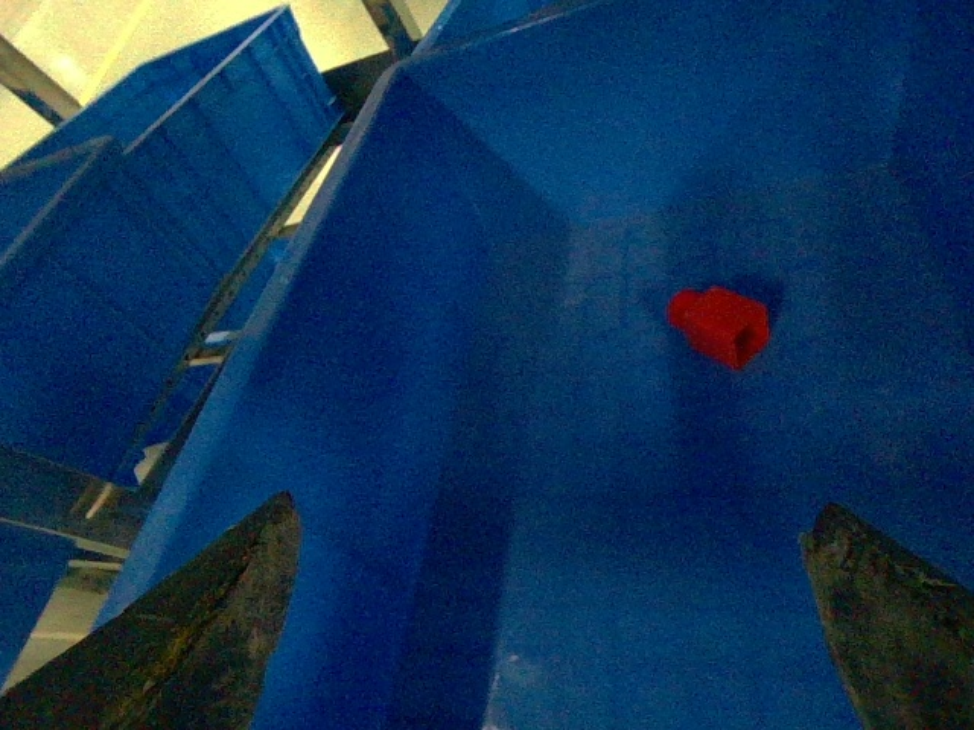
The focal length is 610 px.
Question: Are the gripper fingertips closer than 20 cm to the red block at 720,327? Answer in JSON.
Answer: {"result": false}

